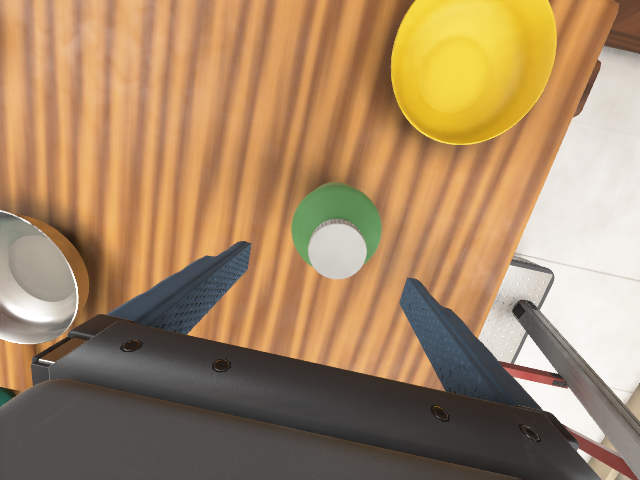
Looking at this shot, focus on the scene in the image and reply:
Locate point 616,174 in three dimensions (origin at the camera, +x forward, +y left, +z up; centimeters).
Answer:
(100.8, -119.4, 26.4)

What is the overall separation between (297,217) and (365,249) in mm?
81

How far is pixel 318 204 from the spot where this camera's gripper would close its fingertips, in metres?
0.06

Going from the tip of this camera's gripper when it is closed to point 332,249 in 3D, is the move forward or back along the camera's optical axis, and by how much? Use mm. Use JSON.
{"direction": "back", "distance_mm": 38}

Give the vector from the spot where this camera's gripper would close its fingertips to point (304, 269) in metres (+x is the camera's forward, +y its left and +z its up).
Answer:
(0.201, 0.031, -0.021)

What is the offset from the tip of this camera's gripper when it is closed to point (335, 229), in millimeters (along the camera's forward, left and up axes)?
(-42, -5, 34)

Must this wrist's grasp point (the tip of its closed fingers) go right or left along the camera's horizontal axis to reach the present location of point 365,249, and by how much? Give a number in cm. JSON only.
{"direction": "right", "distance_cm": 2.5}

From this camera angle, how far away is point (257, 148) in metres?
0.37

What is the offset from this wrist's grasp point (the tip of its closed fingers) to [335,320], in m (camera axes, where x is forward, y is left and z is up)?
(0.221, -0.021, -0.110)

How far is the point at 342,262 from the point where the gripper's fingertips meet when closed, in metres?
0.04

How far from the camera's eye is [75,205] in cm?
40.1

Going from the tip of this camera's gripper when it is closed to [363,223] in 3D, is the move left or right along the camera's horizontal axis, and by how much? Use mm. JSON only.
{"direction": "right", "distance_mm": 31}

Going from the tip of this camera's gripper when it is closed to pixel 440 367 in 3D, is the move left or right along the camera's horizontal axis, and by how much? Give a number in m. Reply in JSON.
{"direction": "right", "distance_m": 0.057}

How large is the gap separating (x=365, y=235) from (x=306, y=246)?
0.05m

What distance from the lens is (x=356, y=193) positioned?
0.22 metres

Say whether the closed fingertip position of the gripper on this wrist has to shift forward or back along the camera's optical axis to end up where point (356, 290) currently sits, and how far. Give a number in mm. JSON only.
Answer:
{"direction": "forward", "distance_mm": 205}

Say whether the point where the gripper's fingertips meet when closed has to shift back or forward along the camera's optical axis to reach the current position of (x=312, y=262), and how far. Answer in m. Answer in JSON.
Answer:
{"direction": "back", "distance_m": 0.035}

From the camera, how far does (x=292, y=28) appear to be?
1.073 feet

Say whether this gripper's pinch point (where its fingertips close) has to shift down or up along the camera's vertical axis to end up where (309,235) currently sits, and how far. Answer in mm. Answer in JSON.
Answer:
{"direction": "up", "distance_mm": 31}

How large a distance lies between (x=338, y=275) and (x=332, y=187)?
0.09m
